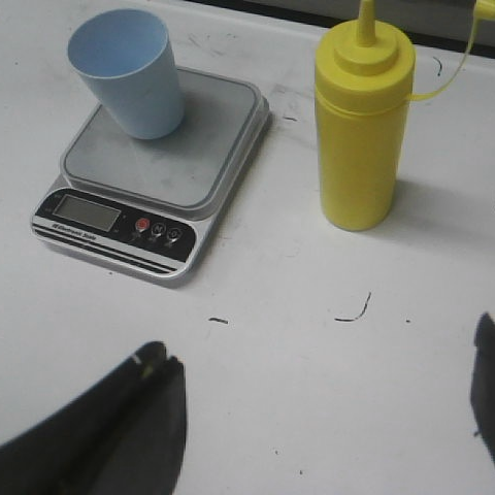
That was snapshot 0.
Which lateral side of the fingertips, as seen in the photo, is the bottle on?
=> Right.
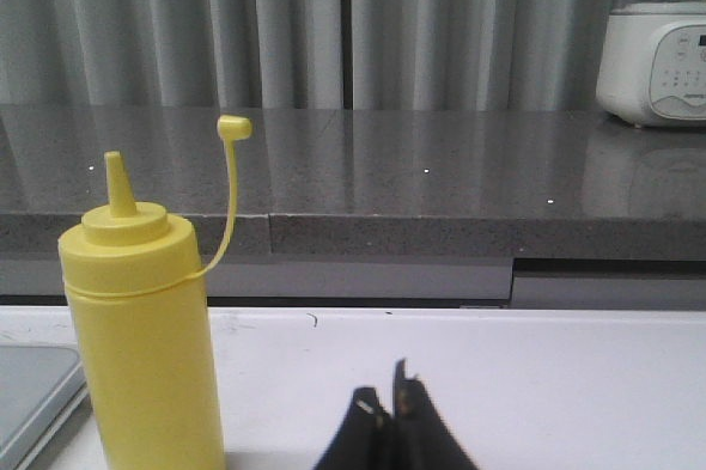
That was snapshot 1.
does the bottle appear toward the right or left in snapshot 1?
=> Left.
